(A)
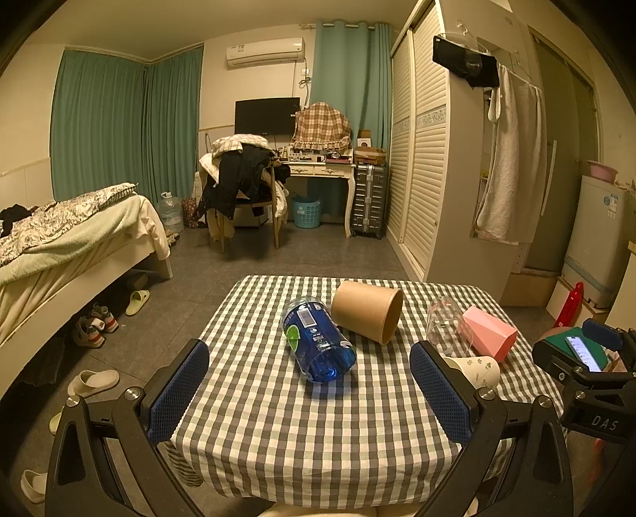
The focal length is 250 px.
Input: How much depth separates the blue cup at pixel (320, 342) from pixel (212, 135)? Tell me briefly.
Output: 222.4 centimetres.
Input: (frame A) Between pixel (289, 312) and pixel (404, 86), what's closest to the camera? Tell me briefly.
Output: Closer: pixel (289, 312)
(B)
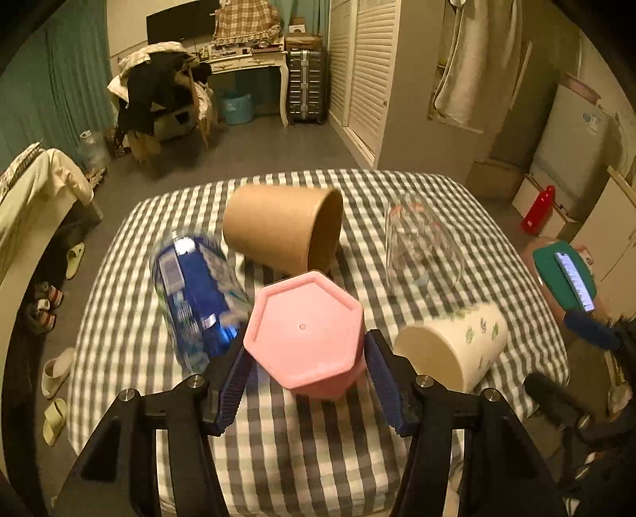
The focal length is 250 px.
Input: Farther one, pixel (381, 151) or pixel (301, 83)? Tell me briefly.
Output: Pixel (301, 83), it's more distant.
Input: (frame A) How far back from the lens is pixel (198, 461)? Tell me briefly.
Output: It's roughly 18.8 centimetres from the lens.
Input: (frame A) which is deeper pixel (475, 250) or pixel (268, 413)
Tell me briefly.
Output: Pixel (475, 250) is further away.
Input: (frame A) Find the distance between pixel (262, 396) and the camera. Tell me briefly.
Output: About 26.6 centimetres from the camera.
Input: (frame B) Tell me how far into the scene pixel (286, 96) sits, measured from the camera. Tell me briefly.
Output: I'd estimate 166.6 centimetres.
